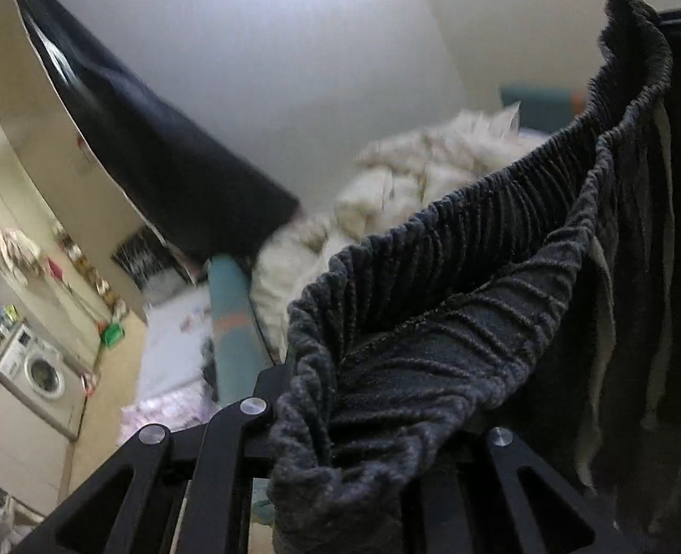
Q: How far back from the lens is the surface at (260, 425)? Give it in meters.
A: 0.076 m
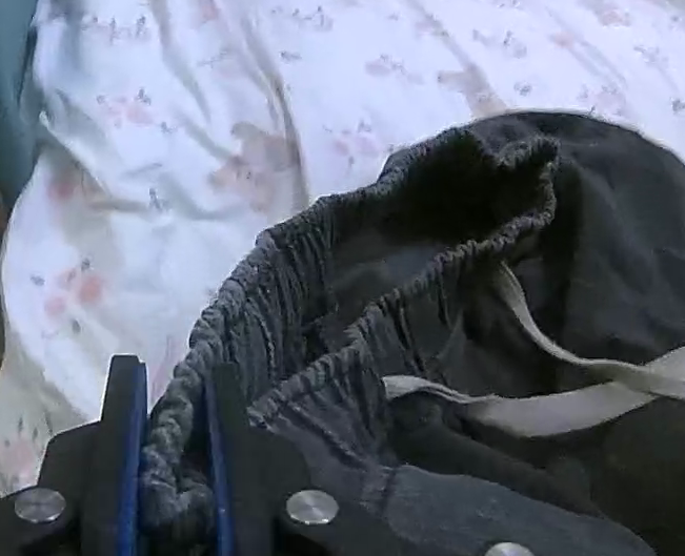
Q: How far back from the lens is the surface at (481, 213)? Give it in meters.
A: 0.257 m
